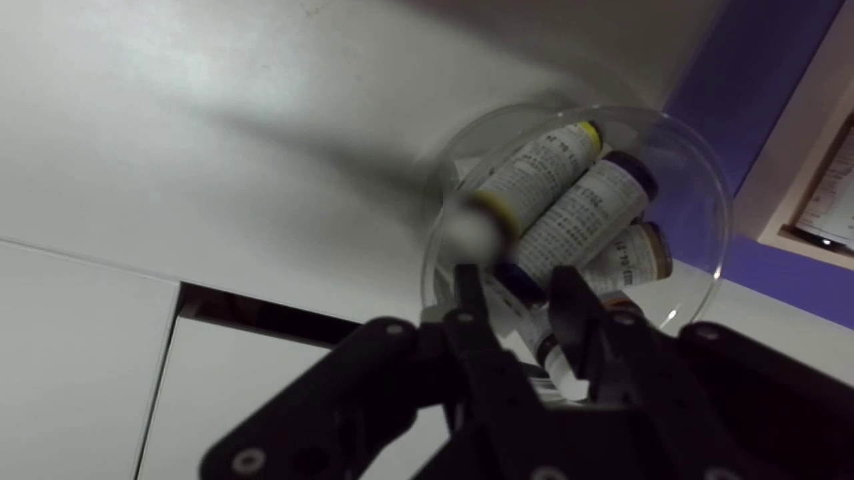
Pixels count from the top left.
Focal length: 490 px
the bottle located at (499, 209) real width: 2 centimeters.
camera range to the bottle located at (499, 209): 17 centimeters.
